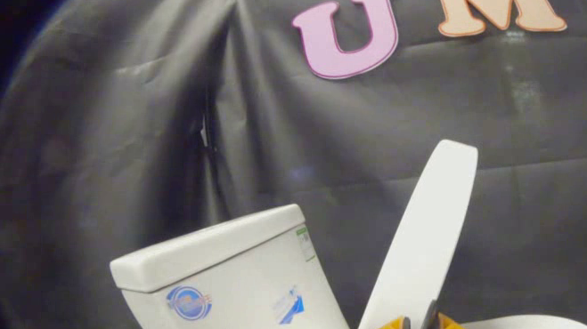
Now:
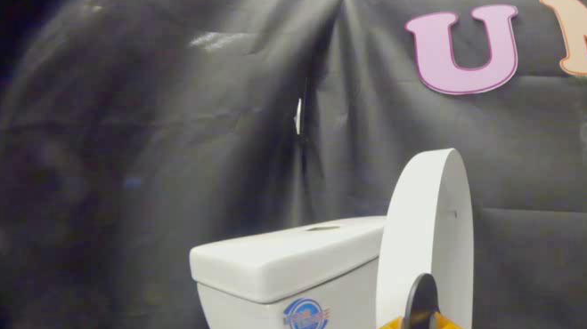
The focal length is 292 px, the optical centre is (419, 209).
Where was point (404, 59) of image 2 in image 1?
[294, 54]
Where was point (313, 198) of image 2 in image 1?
[229, 203]
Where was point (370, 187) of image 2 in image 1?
[278, 182]
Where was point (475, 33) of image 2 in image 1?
[356, 16]
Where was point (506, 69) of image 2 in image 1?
[388, 44]
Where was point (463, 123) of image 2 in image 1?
[354, 103]
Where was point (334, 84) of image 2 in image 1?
[231, 92]
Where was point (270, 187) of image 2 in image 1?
[187, 200]
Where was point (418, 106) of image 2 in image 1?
[311, 96]
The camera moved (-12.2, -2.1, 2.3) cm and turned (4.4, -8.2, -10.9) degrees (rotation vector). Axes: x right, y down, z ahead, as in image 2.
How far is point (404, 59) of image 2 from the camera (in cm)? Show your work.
Same point in image 1: (294, 54)
Lens distortion: too large to triangulate
Depth ≈ 72.3 cm
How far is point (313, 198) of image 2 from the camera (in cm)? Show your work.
Same point in image 1: (229, 203)
Lens distortion: too large to triangulate
Depth ≈ 66.0 cm
